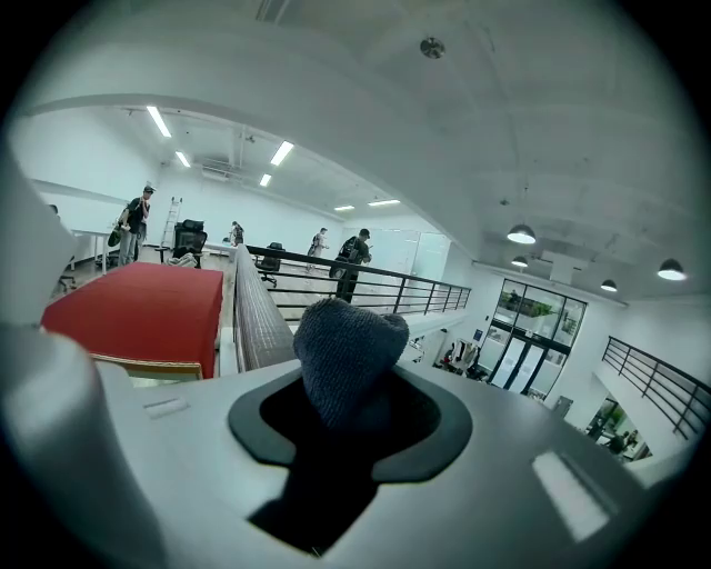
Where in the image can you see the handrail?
(258, 323)

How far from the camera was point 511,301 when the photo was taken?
14.944ft

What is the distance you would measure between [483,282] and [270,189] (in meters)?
8.413

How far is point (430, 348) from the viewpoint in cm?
583.1

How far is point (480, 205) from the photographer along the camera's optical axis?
332.6 centimetres

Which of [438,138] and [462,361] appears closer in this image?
[438,138]

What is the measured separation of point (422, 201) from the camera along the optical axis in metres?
2.329

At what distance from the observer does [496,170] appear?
2133 mm

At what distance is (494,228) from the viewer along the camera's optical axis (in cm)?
399.5

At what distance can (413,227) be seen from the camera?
4.632 metres

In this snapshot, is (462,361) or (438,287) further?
(462,361)

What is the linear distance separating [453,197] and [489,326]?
476.4 centimetres

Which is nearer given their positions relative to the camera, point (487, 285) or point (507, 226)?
point (507, 226)

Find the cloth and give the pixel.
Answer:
(342, 339)

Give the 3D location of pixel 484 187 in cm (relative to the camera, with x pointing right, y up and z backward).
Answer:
(262.8, 193.1, -269.2)

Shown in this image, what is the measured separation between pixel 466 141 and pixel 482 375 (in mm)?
6988

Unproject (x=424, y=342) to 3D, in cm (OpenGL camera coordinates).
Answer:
(250.2, -223.9, -572.3)

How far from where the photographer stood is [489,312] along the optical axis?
197.16 inches

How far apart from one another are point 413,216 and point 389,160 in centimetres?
319.9
